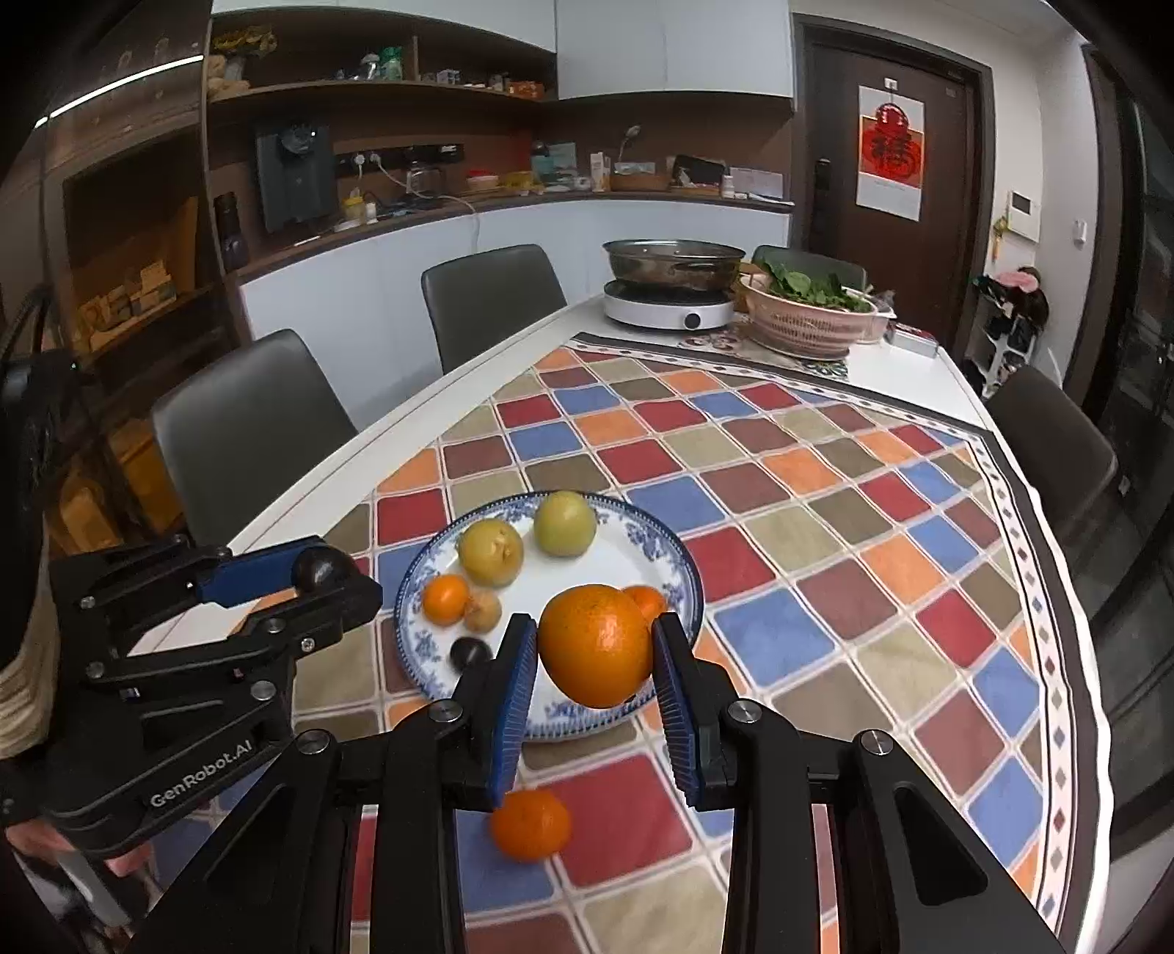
[request] Based on the image, is the orange at pixel (596,644) less than 1cm across?
[reply] Nope
[request] Is the small tan fruit at pixel (482,610) to the right of the checked cloth at pixel (844,544) or to the left of it, in the image?
[reply] Left
[request] Getting the checked cloth at pixel (844,544) to the orange at pixel (596,644) means moving it which way on screen, right or left?
[reply] Left
[request] Seen from the camera, does the orange at pixel (596,644) have to move closer or farther to get over to the small tan fruit at pixel (482,610)?
[reply] Farther
[request] Moving the checked cloth at pixel (844,544) so it sits at the orange at pixel (596,644): farther from the camera, or closer to the camera?
[reply] Closer
